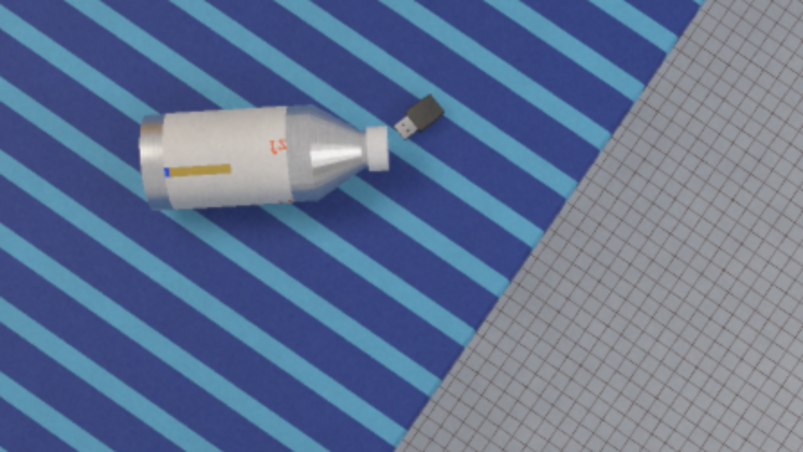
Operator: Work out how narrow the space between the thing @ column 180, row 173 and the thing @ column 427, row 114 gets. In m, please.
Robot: 0.017
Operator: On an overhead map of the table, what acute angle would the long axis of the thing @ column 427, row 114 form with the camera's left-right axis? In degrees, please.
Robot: 38
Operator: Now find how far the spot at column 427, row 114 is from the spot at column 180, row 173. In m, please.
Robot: 0.178
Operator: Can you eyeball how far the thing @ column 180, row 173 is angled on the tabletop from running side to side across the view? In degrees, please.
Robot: 3
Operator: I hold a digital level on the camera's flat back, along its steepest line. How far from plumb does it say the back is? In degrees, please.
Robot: 81
